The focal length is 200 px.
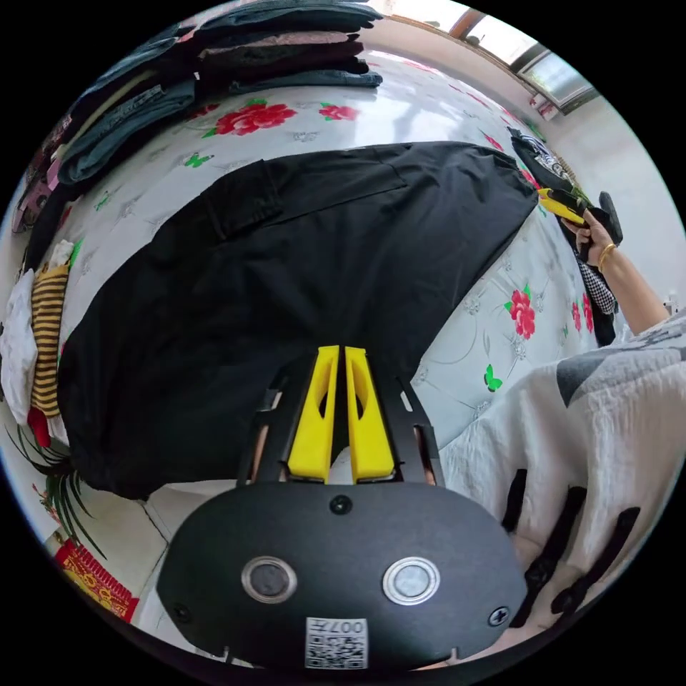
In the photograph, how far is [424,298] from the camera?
22.5 cm

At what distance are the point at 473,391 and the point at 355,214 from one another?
0.890 ft

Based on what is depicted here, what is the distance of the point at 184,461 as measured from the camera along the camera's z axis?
0.174 metres

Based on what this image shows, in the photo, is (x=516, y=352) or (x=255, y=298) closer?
(x=255, y=298)

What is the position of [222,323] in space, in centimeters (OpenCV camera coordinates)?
(-12.7, -2.5, 18.4)

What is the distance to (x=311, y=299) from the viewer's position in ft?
0.653

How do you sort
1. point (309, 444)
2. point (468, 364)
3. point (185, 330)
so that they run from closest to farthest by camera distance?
point (309, 444), point (185, 330), point (468, 364)

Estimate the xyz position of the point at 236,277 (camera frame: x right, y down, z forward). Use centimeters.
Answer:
(-11.2, -7.2, 18.3)

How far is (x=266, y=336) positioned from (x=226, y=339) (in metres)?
0.045

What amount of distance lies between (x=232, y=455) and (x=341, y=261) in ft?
0.810

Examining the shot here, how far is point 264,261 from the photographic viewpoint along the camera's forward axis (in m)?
0.189

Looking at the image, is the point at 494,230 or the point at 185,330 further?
the point at 494,230

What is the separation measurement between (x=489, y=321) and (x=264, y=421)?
0.309 metres

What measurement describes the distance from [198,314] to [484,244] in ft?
1.343

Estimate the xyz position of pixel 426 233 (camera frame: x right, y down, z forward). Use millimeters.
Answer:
(106, -150, 227)

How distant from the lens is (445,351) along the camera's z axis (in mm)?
235

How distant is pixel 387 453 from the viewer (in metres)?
0.066

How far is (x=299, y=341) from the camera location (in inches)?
7.73

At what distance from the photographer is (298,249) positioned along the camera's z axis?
0.196 meters

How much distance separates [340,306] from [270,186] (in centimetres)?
17.1

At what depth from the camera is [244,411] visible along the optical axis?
7.42 inches

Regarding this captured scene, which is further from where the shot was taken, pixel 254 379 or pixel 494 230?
pixel 494 230

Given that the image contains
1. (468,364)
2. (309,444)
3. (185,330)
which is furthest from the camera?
(468,364)
